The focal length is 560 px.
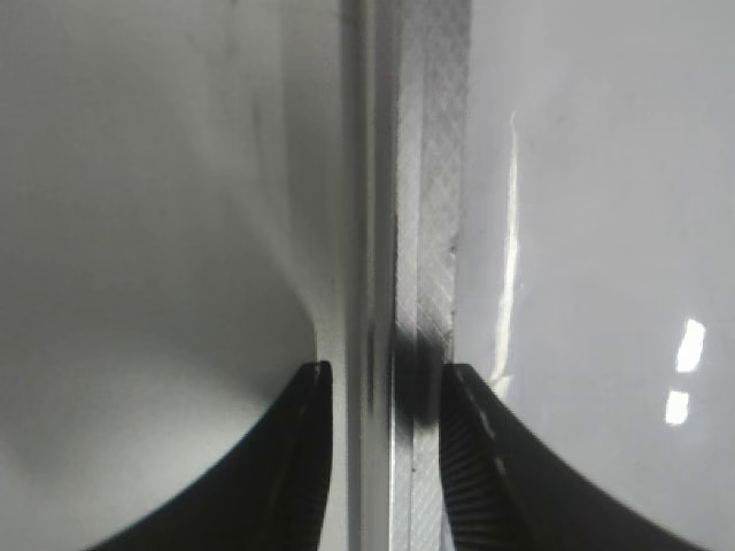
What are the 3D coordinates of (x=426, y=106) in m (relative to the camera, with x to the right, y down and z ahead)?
(0.011, -0.028, 0.105)

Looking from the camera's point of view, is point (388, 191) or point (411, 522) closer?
point (388, 191)

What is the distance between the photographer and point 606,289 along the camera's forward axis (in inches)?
5.57

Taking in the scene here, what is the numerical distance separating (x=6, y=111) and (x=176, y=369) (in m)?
0.053

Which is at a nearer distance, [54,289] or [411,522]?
[54,289]

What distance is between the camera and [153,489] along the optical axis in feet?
0.390

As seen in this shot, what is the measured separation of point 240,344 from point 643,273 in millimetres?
101

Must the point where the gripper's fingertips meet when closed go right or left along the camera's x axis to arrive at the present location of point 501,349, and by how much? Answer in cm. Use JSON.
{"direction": "right", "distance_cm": 2.9}

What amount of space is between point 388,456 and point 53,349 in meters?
0.072

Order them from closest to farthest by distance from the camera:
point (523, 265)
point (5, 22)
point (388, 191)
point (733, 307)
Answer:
point (5, 22), point (388, 191), point (523, 265), point (733, 307)

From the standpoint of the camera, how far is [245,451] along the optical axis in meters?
0.085

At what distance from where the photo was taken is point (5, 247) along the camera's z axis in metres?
0.096

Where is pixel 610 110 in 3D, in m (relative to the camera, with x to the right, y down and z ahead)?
(0.053, -0.032, 0.124)

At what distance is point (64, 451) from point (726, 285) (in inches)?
6.61

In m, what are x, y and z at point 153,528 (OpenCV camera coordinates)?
(-0.025, 0.031, 0.066)

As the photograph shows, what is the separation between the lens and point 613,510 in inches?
2.76

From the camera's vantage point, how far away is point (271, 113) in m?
0.101

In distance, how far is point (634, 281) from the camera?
0.144 meters

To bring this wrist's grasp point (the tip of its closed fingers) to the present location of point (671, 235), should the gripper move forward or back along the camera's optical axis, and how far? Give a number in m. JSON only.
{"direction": "forward", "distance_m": 0.024}

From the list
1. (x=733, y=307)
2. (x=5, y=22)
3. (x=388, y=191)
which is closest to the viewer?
(x=5, y=22)

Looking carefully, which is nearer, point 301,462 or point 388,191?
point 301,462

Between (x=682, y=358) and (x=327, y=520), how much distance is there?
0.108 metres

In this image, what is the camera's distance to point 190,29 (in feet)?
0.300

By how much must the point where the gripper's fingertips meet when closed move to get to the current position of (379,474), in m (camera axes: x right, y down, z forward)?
(0.000, 0.015, 0.011)

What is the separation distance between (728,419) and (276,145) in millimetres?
168

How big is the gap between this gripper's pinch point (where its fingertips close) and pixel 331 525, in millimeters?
36

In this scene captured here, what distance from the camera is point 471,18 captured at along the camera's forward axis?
10.5 centimetres
